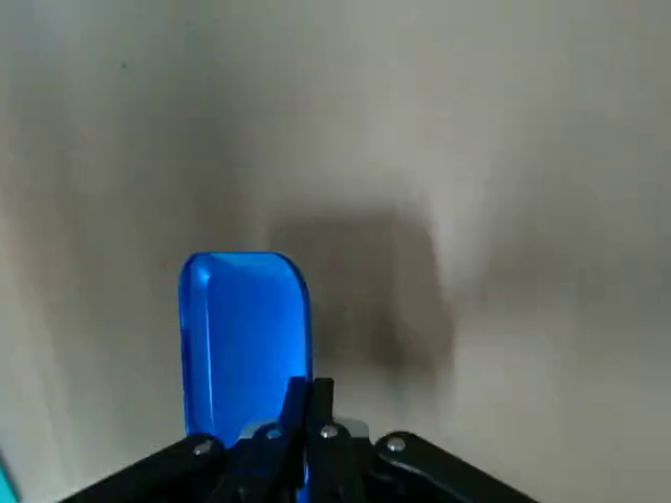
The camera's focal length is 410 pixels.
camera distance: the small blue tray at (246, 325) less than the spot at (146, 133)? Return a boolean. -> true
